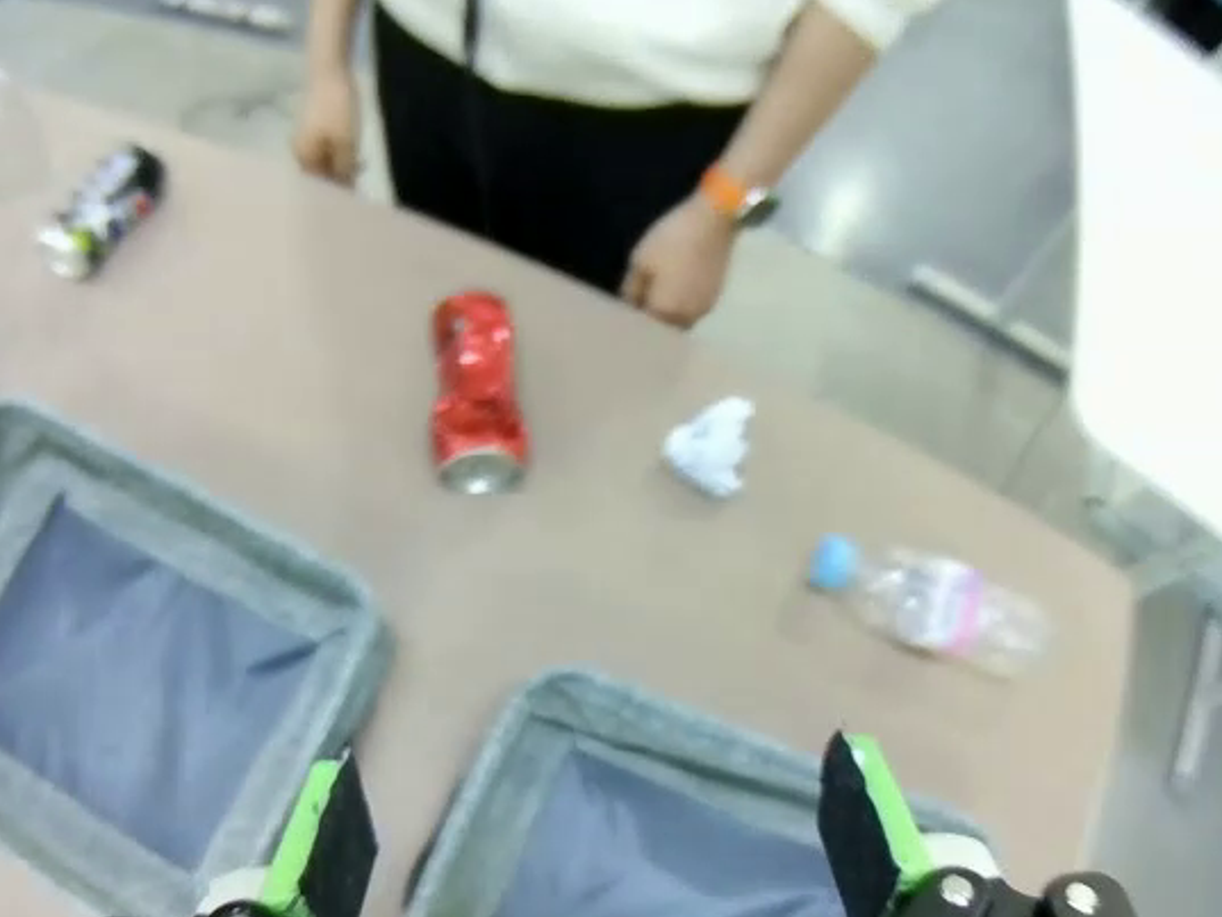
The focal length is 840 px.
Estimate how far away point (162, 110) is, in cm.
169.8
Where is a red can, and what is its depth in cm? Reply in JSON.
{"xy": [479, 440], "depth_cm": 48.1}
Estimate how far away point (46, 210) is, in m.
0.557
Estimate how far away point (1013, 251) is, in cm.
161.2
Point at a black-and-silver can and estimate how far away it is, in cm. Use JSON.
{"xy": [121, 192], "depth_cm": 52.9}
